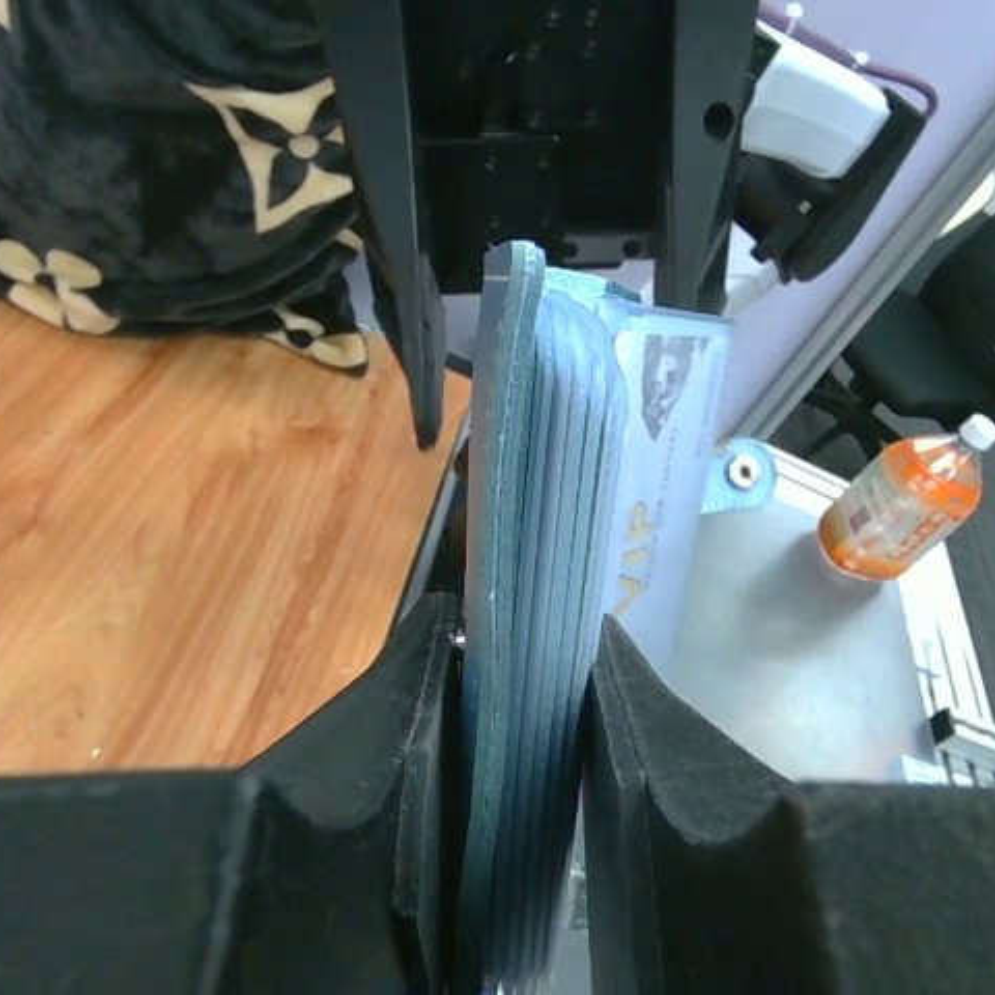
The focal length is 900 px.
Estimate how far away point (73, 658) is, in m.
0.546
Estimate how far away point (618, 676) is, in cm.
11.2
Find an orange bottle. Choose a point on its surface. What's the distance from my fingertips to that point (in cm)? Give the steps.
Where the fingertips would meet: at (529, 618), depth ≈ 14.9 cm
Orange bottle: at (911, 496), depth ≈ 85.8 cm
Ahead = object depth - fingertip depth = 85.8 - 14.9 = 70.9 cm
Right of the fingertips ≈ 36.3 cm
Down from the fingertips ≈ -2.8 cm
Distance = sqrt(ahead^2 + right^2 + down^2) = sqrt(70.9^2 + 36.3^2 + (-2.8)^2) = 79.7 cm
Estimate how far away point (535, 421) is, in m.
0.116
